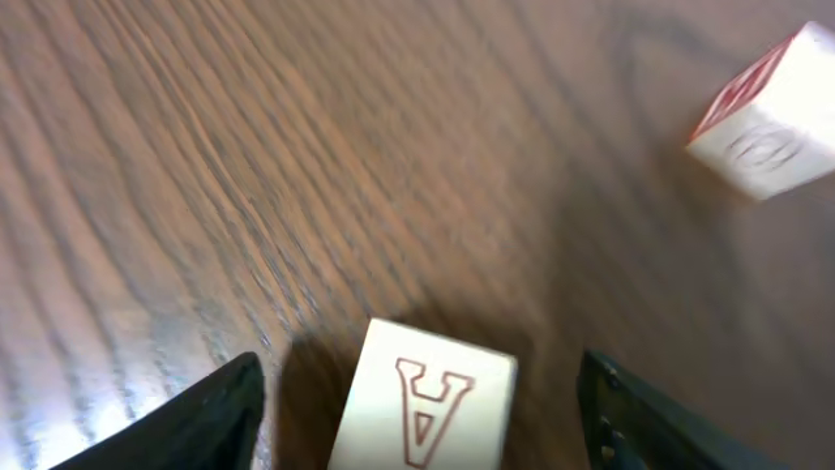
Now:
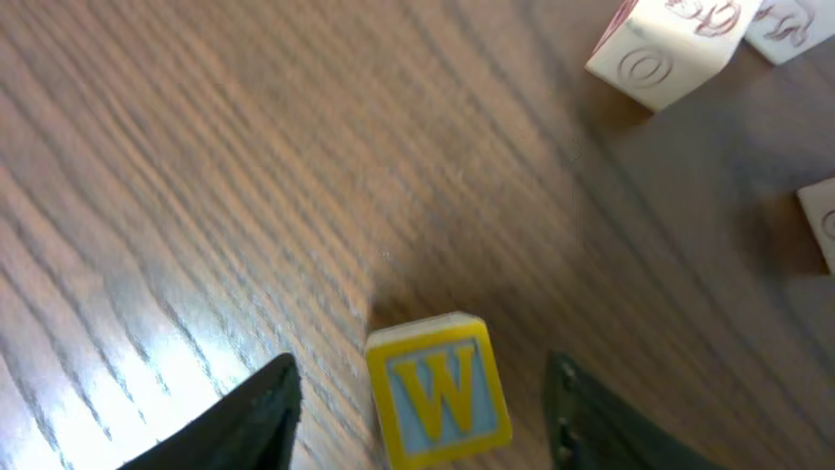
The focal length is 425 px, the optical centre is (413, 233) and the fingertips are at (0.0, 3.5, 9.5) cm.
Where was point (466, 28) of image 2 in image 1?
[568, 96]
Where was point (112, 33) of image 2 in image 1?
[204, 53]
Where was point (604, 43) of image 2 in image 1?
[713, 126]
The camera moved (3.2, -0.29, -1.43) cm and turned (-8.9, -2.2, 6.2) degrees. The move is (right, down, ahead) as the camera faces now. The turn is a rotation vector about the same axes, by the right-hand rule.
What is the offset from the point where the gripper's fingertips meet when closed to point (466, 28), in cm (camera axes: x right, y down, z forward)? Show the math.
Match in image 1: (568, 96)
Lens distortion: small
Without the rotation = (568, 96) rotated by (8.9, 2.2, -6.2) degrees = (577, -3)
Parallax in x = 577 - 466 = 111 px
Pixels from centre = 577 - 413 = 164 px
Depth = (focal length * move right - pixels from centre * move ahead) / parallax = (425 * 3.2 - 164 * (-1.43)) / 111 = (1360 - (-234.52)) / 111 = 1594.52 / 111 = 14.4 cm
Right of the camera = (x - centre x) * depth / focal length = (466 - 413) * 14.4 / 425 = 1.8 cm
Down from the camera = (y - centre y) * depth / focal length = (28 - 233) * 14.4 / 425 = -6.9 cm
From the fingertips = (right, down, depth) - fingertips = (1.8, -6.9, 14.4) - (0.0, 3.5, 9.5) = (1.8, -10.4, 4.9) cm
If I closed now, would that point be between the fingertips? no
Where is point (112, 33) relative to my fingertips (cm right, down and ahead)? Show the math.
Match in image 1: (204, 53)
Lens distortion: small
Without the rotation = (204, 53) rotated by (8.9, 2.2, -6.2) degrees = (186, -1)
Parallax in x = 186 - 112 = 74 px
Pixels from centre = 186 - 413 = -227 px
Depth = (focal length * move right - pixels from centre * move ahead) / parallax = (425 * 3.2 - (-227) * (-1.43)) / 74 = (1360 - 324.61) / 74 = 1035.39 / 74 = 14.0 cm
Right of the camera = (x - centre x) * depth / focal length = (112 - 413) * 14.0 / 425 = -9.9 cm
Down from the camera = (y - centre y) * depth / focal length = (33 - 233) * 14.0 / 425 = -6.6 cm
From the fingertips = (right, down, depth) - fingertips = (-9.9, -6.6, 14.0) - (0.0, 3.5, 9.5) = (-9.9, -10.1, 4.5) cm
If I closed now, would that point be between the fingertips? no
